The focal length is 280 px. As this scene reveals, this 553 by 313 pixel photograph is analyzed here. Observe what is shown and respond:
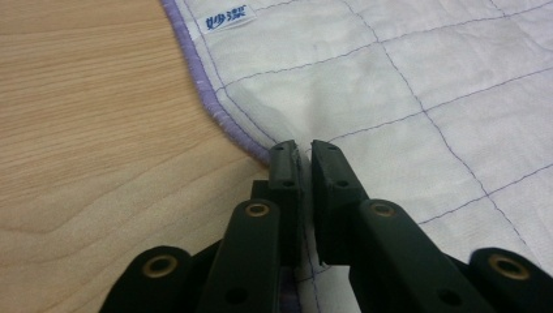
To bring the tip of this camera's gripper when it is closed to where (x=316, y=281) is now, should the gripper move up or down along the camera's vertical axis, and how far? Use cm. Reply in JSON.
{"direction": "down", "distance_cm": 3.0}

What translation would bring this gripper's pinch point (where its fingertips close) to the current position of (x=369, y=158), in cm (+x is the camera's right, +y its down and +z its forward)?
(3.0, -0.7, 0.7)

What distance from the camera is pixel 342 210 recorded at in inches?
2.97

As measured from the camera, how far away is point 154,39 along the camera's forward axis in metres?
0.14

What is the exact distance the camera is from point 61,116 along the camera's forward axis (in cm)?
11.8

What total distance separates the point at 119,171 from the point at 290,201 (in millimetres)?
73

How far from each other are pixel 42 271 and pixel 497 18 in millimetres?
260

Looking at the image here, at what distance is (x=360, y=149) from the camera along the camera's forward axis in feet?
0.40

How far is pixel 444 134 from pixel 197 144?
0.365 feet

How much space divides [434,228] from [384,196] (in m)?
0.03

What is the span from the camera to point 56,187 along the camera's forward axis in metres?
0.10

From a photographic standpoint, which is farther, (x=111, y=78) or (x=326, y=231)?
(x=111, y=78)

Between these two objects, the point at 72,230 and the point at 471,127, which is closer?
the point at 72,230

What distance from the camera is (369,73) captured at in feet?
0.47

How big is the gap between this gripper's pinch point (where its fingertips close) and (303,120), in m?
0.02

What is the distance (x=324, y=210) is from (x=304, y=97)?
0.06 meters

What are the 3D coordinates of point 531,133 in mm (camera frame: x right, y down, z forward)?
(123, -11, 135)

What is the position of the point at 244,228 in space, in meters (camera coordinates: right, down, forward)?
(-0.007, 0.016, 0.064)

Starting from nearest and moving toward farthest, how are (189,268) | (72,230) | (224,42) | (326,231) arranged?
(189,268), (326,231), (72,230), (224,42)

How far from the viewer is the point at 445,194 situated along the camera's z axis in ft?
0.38

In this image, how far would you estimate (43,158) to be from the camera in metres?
0.11

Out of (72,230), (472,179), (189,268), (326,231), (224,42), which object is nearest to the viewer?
(189,268)

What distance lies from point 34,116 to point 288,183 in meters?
0.11

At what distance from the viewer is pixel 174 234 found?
0.330ft

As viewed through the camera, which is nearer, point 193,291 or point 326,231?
point 193,291

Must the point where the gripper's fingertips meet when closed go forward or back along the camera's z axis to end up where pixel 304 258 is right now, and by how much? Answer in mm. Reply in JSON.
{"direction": "back", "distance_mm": 25}

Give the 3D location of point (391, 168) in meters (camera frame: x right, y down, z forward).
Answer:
(0.049, 0.005, 0.120)
